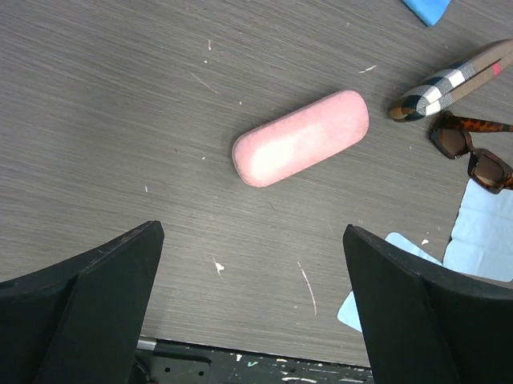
[INFO] the light-blue cloth @ [430, 11] from gripper fingertips: 38 centimeters
[INFO] end effector tip to the pink case @ [292, 143] distance: 19 centimeters
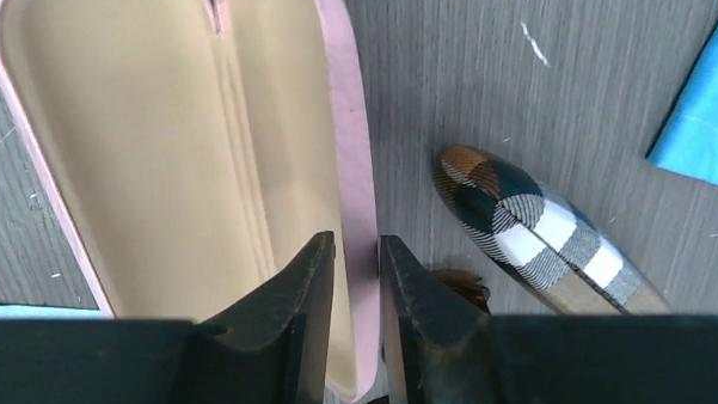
[INFO] the light-blue cloth @ [705, 141] from gripper fingertips: 20 centimeters
